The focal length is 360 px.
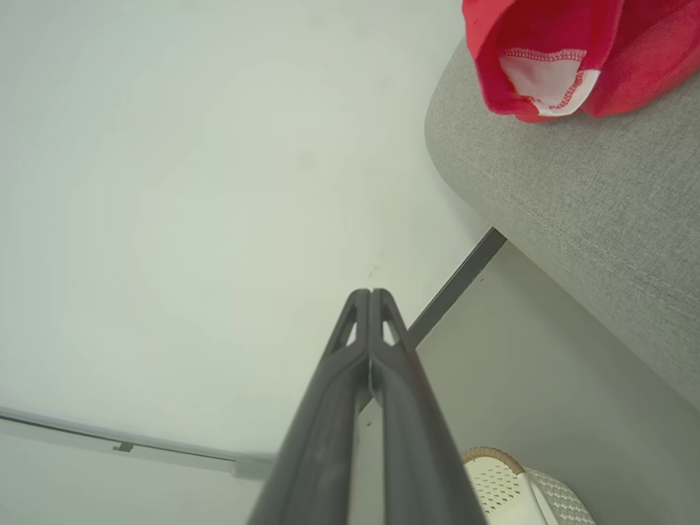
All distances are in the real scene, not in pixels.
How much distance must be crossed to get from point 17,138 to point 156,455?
71.8 centimetres

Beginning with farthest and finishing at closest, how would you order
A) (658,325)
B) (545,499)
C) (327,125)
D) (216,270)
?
(216,270)
(327,125)
(545,499)
(658,325)

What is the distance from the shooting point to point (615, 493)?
378 mm

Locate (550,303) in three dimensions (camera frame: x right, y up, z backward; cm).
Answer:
(33.7, -6.8, -56.9)

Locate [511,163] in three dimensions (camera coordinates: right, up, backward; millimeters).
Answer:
(128, 79, -279)

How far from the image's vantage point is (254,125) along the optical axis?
555 millimetres

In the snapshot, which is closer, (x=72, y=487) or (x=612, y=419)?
(x=612, y=419)

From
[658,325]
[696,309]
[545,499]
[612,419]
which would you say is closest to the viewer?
[696,309]

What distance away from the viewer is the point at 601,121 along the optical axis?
20.4 cm

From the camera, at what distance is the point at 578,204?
21.2cm

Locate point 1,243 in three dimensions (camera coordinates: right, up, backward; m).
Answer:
(-0.540, 0.030, -0.587)

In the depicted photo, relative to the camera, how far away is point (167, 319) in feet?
2.327

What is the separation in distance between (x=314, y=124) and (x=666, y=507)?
2.187 ft

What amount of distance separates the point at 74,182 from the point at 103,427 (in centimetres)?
59.0

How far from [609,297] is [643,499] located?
1.135 ft

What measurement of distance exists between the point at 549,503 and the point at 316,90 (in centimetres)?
60.1

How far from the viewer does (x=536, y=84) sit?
19.5cm

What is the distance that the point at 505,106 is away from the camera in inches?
7.48

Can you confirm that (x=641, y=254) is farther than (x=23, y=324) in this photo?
No

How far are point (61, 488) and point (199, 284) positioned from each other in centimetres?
52.5

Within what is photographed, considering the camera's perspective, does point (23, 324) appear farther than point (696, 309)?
Yes

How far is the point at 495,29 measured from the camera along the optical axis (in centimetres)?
16.2

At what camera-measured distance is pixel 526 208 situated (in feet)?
0.870
